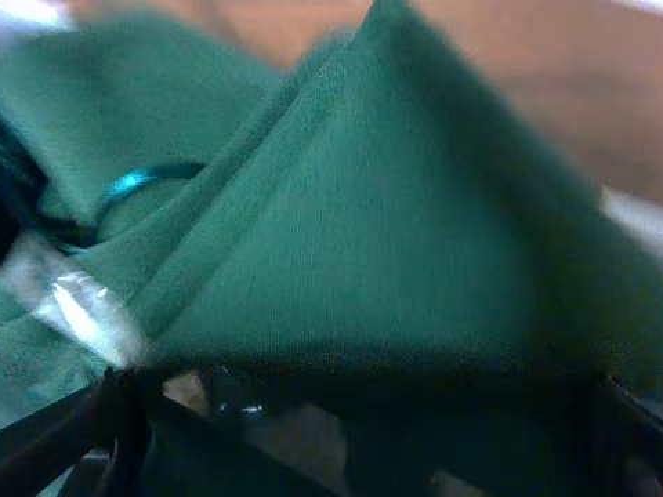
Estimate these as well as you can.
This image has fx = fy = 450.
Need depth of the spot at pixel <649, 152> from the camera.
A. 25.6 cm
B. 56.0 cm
A
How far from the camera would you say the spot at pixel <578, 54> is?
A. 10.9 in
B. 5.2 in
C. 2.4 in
A
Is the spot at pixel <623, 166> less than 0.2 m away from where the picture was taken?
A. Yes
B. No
B
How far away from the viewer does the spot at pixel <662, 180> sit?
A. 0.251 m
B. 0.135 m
A
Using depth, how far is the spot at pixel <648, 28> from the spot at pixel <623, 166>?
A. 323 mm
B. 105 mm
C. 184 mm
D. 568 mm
B
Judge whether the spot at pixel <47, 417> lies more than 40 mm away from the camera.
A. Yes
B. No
A
